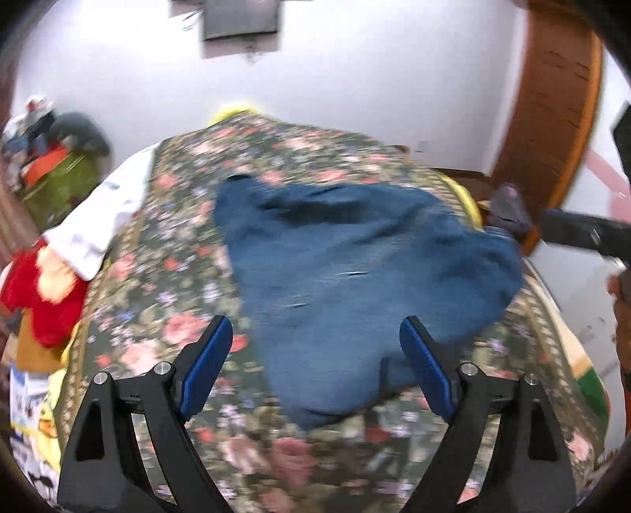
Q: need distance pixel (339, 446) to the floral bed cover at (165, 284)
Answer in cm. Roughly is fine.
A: Somewhere around 32cm.
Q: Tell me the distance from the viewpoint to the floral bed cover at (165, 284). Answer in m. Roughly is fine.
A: About 0.32m from the camera.
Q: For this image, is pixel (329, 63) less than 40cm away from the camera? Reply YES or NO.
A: NO.
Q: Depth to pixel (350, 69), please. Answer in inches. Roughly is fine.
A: Estimated at 44in.
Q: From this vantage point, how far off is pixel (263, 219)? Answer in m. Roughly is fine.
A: Roughly 0.28m.
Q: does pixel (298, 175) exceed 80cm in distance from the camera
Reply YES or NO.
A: NO.
